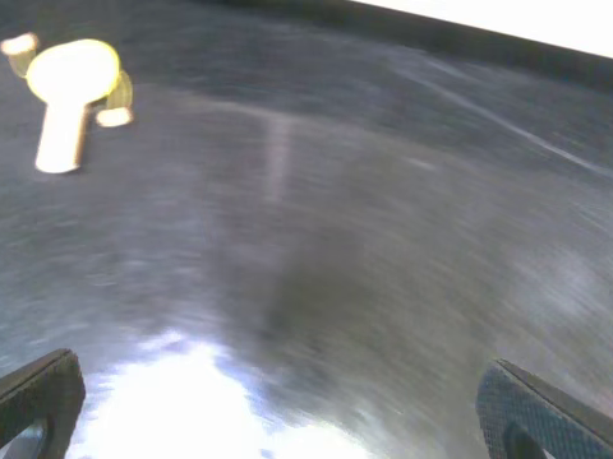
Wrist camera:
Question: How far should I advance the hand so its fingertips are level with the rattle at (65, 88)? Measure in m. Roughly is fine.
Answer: 0.25 meters.

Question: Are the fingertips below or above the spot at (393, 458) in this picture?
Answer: Above.

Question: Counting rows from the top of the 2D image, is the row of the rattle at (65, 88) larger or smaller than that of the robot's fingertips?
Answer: Smaller.

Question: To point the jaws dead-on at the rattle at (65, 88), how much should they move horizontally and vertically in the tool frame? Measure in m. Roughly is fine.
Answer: Left: 0.16 meters / up: 0.02 meters.

